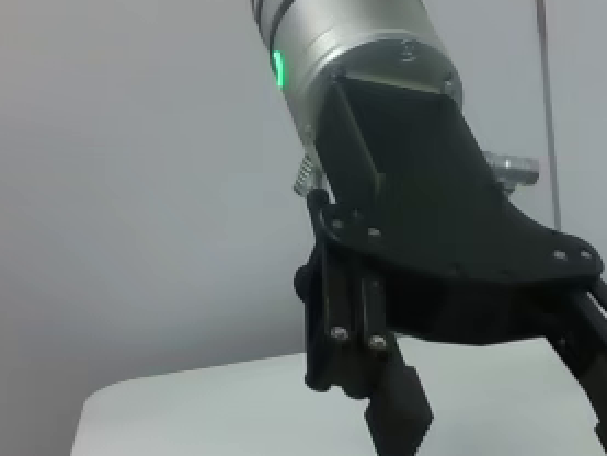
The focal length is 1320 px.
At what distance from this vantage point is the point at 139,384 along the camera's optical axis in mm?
816

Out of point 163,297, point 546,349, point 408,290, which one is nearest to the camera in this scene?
point 408,290

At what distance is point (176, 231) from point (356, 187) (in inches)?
16.97

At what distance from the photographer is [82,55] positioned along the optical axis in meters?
0.828

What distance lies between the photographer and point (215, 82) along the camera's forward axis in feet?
2.723

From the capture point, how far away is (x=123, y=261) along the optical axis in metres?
0.867

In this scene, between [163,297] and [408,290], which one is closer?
[408,290]

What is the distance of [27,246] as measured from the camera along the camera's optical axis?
86.6cm

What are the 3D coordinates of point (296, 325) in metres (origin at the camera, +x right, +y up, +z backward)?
(-0.004, -0.064, -0.875)

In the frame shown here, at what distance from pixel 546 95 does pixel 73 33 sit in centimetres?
29.3

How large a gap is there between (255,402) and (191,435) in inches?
1.89

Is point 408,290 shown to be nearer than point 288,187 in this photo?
Yes

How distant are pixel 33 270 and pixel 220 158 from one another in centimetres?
14.3

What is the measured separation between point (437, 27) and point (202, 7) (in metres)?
0.143

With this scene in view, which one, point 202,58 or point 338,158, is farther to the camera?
point 202,58

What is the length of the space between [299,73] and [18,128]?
390 millimetres

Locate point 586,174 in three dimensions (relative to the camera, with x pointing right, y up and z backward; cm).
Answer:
(18.0, 3.4, -84.1)

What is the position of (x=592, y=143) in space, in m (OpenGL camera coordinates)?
(0.183, 0.054, -0.834)

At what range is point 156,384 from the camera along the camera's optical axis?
812 millimetres

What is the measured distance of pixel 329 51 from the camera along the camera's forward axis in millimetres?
485

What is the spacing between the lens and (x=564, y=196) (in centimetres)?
84.5

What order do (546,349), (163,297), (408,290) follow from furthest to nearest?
(163,297) > (546,349) > (408,290)

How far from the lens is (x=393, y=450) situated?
395 mm
